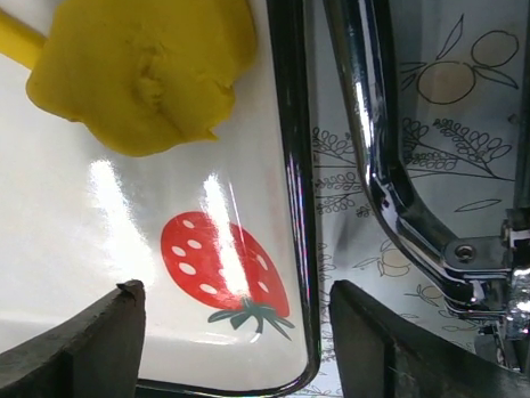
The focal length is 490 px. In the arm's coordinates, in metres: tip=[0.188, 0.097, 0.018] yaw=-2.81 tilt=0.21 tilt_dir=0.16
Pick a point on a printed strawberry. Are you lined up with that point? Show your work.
Printed strawberry: at (219, 264)
Where the gripper would land: (244, 259)
Gap right in the image ~ -0.008 m
Gap up in the image ~ -0.006 m
Image right, in the arm's axes = (cos(yaw), sin(yaw)) = (cos(-2.81), sin(-2.81)) = (-0.946, -0.326)
Image up, in the arm's axes = (-sin(yaw), cos(yaw)) = (0.326, -0.946)
Move = gap right * image right + gap up * image up = -0.008 * (-0.946, -0.326) + (-0.006) * (0.326, -0.946) = (0.006, 0.008) m
Goal = tip + move = (0.188, 0.097) + (0.006, 0.008) = (0.194, 0.105) m
Length of the move = sqrt(0.006**2 + 0.008**2) = 0.010 m
Lined up (within 0.02 m)? 0.010 < 0.02, so yes
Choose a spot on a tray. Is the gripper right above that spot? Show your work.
Tray: at (34, 213)
Where the gripper would land: (244, 259)
Gap right in the image ~ -0.071 m
Gap up in the image ~ 0.006 m
Image right, in the arm's axes = (cos(yaw), sin(yaw)) = (cos(-2.81), sin(-2.81)) = (-0.946, -0.326)
Image up, in the arm's axes = (-sin(yaw), cos(yaw)) = (0.326, -0.946)
Move = gap right * image right + gap up * image up = -0.071 * (-0.946, -0.326) + 0.006 * (0.326, -0.946) = (0.069, 0.017) m
Goal = tip + move = (0.188, 0.097) + (0.069, 0.017) = (0.257, 0.114) m
Length of the move = sqrt(0.069**2 + 0.017**2) = 0.071 m
Lined up (within 0.02 m)? 0.071 >= 0.02, so no
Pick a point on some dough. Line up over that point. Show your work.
Dough: at (148, 48)
Where the gripper would land: (244, 259)
Gap right in the image ~ -0.018 m
Gap up in the image ~ 0.074 m
Image right, in the arm's axes = (cos(yaw), sin(yaw)) = (cos(-2.81), sin(-2.81)) = (-0.946, -0.326)
Image up, in the arm's axes = (-sin(yaw), cos(yaw)) = (0.326, -0.946)
Move = gap right * image right + gap up * image up = -0.018 * (-0.946, -0.326) + 0.074 * (0.326, -0.946) = (0.041, -0.064) m
Goal = tip + move = (0.188, 0.097) + (0.041, -0.064) = (0.229, 0.033) m
Length of the move = sqrt(0.041**2 + (-0.064)**2) = 0.076 m
Lined up before moving (within 0.02 m)? 0.076 >= 0.02, so no
